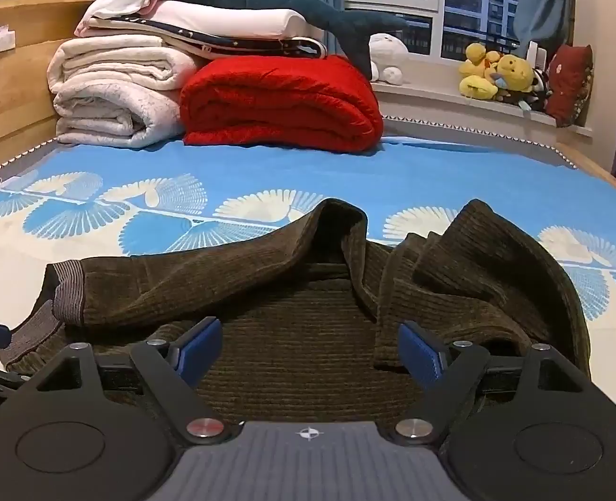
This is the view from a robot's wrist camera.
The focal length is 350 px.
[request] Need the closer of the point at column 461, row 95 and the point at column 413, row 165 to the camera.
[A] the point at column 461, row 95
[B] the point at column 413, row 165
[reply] [B] the point at column 413, row 165
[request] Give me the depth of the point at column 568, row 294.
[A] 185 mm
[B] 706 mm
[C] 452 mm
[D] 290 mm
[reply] [D] 290 mm
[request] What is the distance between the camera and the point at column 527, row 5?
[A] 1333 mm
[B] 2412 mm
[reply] [A] 1333 mm
